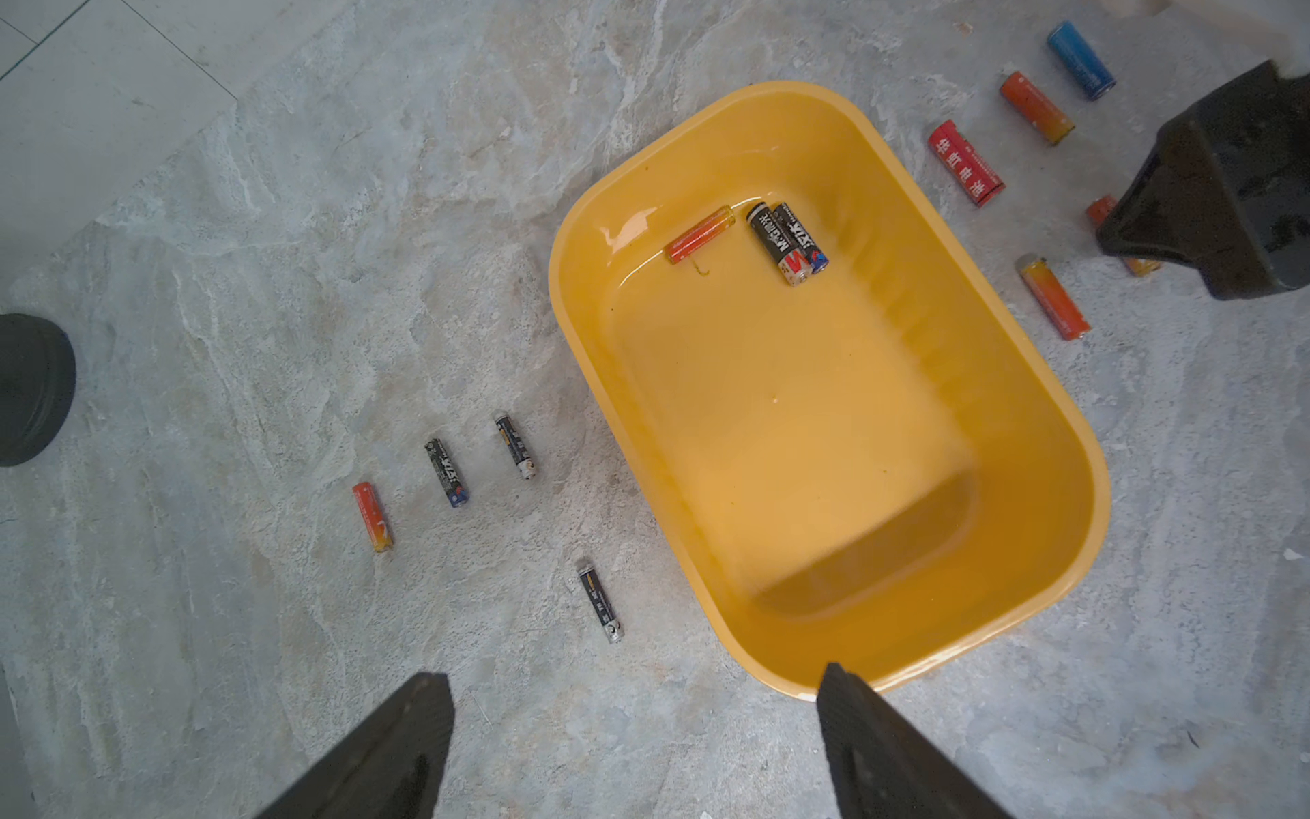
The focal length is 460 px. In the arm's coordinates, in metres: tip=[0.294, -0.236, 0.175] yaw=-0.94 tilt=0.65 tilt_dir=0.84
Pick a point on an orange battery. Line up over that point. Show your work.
Orange battery: at (1021, 92)
Where the gripper would land: (686, 571)
Gap right in the picture ≈ 0.187 m
Gap up in the picture ≈ 0.240 m
Picture right, in the arm's axes = (cos(yaw), sin(yaw)) = (cos(-0.94), sin(-0.94)) = (0.590, -0.808)
Picture up, in the arm's axes = (-sin(yaw), cos(yaw)) = (0.808, 0.590)
Move = gap right × picture right + gap up × picture up = 0.187 × (0.590, -0.808) + 0.240 × (0.808, 0.590) = (0.304, -0.009) m
New position = tip + move = (0.294, -0.236) + (0.304, -0.009) = (0.598, -0.245) m
Length of the move = √(0.304² + (-0.009)²) = 0.304 m
Lined up already (within 0.02 m)? 0.304 ≥ 0.02, so no
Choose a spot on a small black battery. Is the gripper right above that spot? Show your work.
Small black battery: at (443, 465)
Where the gripper would land: (686, 571)
Gap right in the picture ≈ -0.146 m
Gap up in the picture ≈ 0.058 m
Picture right, in the arm's axes = (cos(yaw), sin(yaw)) = (cos(-0.94), sin(-0.94)) = (0.590, -0.808)
Picture up, in the arm's axes = (-sin(yaw), cos(yaw)) = (0.808, 0.590)
Move = gap right × picture right + gap up × picture up = -0.146 × (0.590, -0.808) + 0.058 × (0.808, 0.590) = (-0.039, 0.152) m
New position = tip + move = (0.294, -0.236) + (-0.039, 0.152) = (0.255, -0.084) m
Length of the move = √((-0.039)² + 0.152²) = 0.157 m
Lined up (within 0.02 m)? 0.157 ≥ 0.02, so no
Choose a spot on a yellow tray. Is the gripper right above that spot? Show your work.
Yellow tray: at (866, 458)
Where the gripper would land: (686, 571)
Gap right in the picture ≈ 0.098 m
Gap up in the picture ≈ 0.056 m
Picture right, in the arm's axes = (cos(yaw), sin(yaw)) = (cos(-0.94), sin(-0.94)) = (0.590, -0.808)
Picture up, in the arm's axes = (-sin(yaw), cos(yaw)) = (0.808, 0.590)
Move = gap right × picture right + gap up × picture up = 0.098 × (0.590, -0.808) + 0.056 × (0.808, 0.590) = (0.103, -0.046) m
New position = tip + move = (0.294, -0.236) + (0.103, -0.046) = (0.397, -0.282) m
Length of the move = √(0.103² + (-0.046)²) = 0.113 m
Lined up (within 0.02 m)? 0.113 ≥ 0.02, so no
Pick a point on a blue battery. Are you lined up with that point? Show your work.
Blue battery: at (1066, 41)
Where the gripper would land: (686, 571)
Gap right in the picture ≈ 0.213 m
Gap up in the picture ≈ 0.265 m
Picture right, in the arm's axes = (cos(yaw), sin(yaw)) = (cos(-0.94), sin(-0.94)) = (0.590, -0.808)
Picture up, in the arm's axes = (-sin(yaw), cos(yaw)) = (0.808, 0.590)
Move = gap right × picture right + gap up × picture up = 0.213 × (0.590, -0.808) + 0.265 × (0.808, 0.590) = (0.340, -0.016) m
New position = tip + move = (0.294, -0.236) + (0.340, -0.016) = (0.634, -0.252) m
Length of the move = √(0.340² + (-0.016)²) = 0.340 m
Lined up (within 0.02 m)? 0.340 ≥ 0.02, so no
